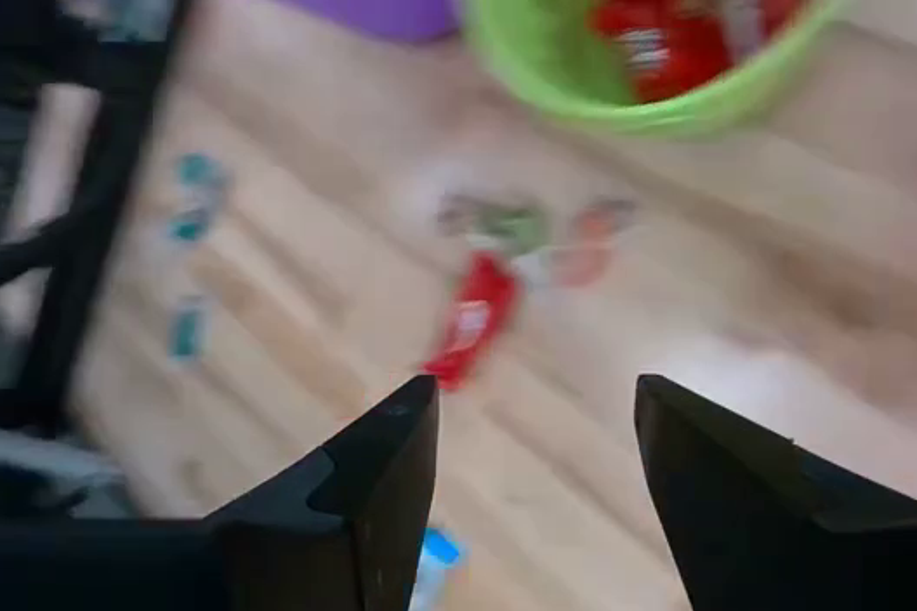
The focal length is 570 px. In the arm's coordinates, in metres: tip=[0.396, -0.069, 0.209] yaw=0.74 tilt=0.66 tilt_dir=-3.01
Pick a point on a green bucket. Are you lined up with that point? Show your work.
Green bucket: pixel (553, 59)
Where the gripper would land, going straight down: (738, 348)
Offset right in the picture ≈ -0.072 m
Offset up in the picture ≈ 0.138 m
Picture right, in the arm's axes = (cos(yaw), sin(yaw)) = (cos(0.74), sin(0.74)) = (0.738, 0.674)
Picture up, in the arm's axes = (-sin(yaw), cos(yaw)) = (-0.674, 0.738)
Move = offset right * picture right + offset up * picture up = -0.072 * (0.738, 0.674) + 0.138 * (-0.674, 0.738) = (-0.146, 0.053) m
Goal = tip + move = (0.396, -0.069) + (-0.146, 0.053) = (0.250, -0.016) m
Distance to move = sqrt((-0.146)^2 + 0.053^2) = 0.155 m
Lined up (within 0.02 m)? 0.155 >= 0.02, so no
